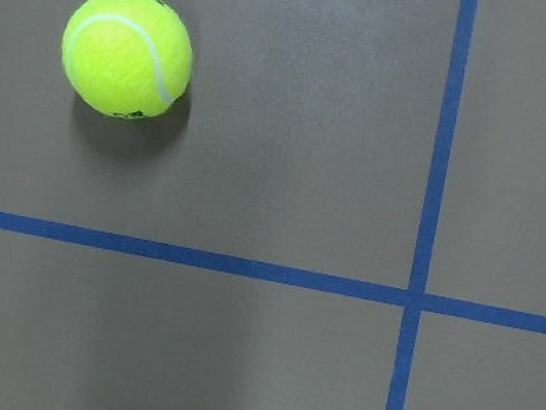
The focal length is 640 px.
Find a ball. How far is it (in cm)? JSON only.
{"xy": [127, 56], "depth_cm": 32.2}
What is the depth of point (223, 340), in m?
0.375
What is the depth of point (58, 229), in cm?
37.9
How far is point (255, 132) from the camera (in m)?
0.381
